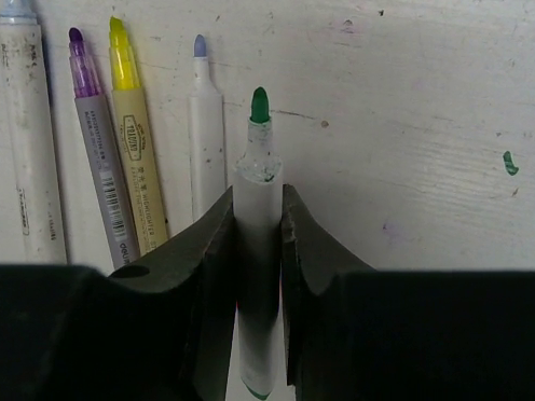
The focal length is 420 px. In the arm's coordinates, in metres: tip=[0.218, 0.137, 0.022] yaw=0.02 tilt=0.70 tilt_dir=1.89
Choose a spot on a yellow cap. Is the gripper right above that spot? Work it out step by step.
Yellow cap: pixel (124, 72)
Spot straight below the gripper: (269, 187)
Error right in the picture ≈ -0.052 m
Error up in the picture ≈ 0.042 m
Picture right, in the arm's axes = (cos(yaw), sin(yaw)) = (cos(0.02), sin(0.02)) = (1.000, 0.020)
Picture up, in the arm's axes = (-sin(yaw), cos(yaw)) = (-0.020, 1.000)
Move = error right × picture right + error up × picture up = -0.052 × (1.000, 0.020) + 0.042 × (-0.020, 1.000) = (-0.053, 0.041) m
Goal = tip + move = (0.218, 0.137) + (-0.053, 0.041) = (0.165, 0.178) m
Distance to move = √((-0.053)² + 0.041²) = 0.067 m
Lined up (within 0.02 m)? 0.067 ≥ 0.02, so no
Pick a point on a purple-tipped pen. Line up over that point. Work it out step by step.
Purple-tipped pen: pixel (86, 78)
Spot straight below the gripper: (269, 187)
Error right in the picture ≈ -0.068 m
Error up in the picture ≈ 0.039 m
Picture right, in the arm's axes = (cos(yaw), sin(yaw)) = (cos(0.02), sin(0.02)) = (1.000, 0.020)
Picture up, in the arm's axes = (-sin(yaw), cos(yaw)) = (-0.020, 1.000)
Move = error right × picture right + error up × picture up = -0.068 × (1.000, 0.020) + 0.039 × (-0.020, 1.000) = (-0.069, 0.038) m
Goal = tip + move = (0.218, 0.137) + (-0.069, 0.038) = (0.149, 0.175) m
Distance to move = √((-0.069)² + 0.038²) = 0.079 m
Lined up already (within 0.02 m)? 0.079 ≥ 0.02, so no
